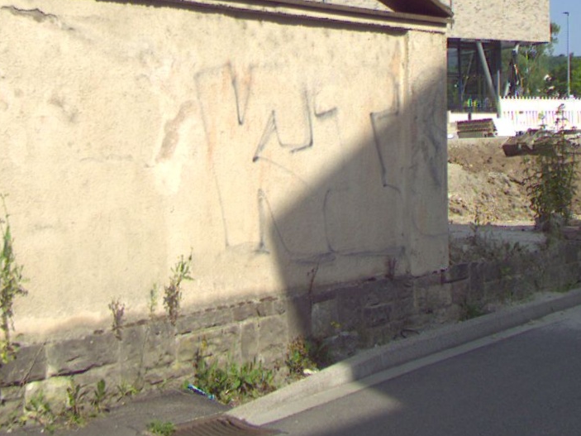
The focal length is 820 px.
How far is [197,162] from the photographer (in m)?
5.38

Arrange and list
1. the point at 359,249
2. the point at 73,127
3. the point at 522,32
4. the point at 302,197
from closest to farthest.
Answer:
the point at 73,127 → the point at 302,197 → the point at 359,249 → the point at 522,32

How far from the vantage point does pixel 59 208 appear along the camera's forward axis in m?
4.64

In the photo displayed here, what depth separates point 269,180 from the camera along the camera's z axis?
5869mm

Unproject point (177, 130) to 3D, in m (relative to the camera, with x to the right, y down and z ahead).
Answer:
(-0.73, -0.54, 5.24)

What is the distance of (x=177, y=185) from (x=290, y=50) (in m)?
1.40

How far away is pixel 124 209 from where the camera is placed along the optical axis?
4952mm

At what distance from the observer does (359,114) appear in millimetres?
6540

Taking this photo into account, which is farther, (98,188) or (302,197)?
(302,197)

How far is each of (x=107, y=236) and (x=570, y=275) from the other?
570 centimetres

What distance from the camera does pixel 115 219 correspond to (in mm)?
4927

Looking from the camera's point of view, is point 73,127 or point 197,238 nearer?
point 73,127

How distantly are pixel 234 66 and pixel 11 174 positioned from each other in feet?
5.90

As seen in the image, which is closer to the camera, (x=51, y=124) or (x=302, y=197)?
(x=51, y=124)

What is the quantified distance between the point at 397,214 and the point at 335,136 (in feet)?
3.16

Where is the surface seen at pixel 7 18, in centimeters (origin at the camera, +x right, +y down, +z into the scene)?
(-156, -105, 432)

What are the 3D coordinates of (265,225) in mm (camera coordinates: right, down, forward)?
(-184, 45, 5835)

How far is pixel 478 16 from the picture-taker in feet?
155

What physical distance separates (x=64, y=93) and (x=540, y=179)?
634cm

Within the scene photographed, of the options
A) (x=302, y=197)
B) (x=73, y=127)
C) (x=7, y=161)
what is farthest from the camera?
(x=302, y=197)

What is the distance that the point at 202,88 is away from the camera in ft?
17.6

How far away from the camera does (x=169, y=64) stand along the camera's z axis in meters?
5.16

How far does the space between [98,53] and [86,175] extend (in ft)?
2.33
